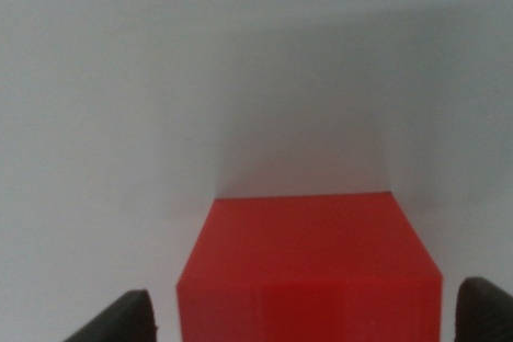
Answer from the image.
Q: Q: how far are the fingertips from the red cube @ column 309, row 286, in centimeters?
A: 3.0
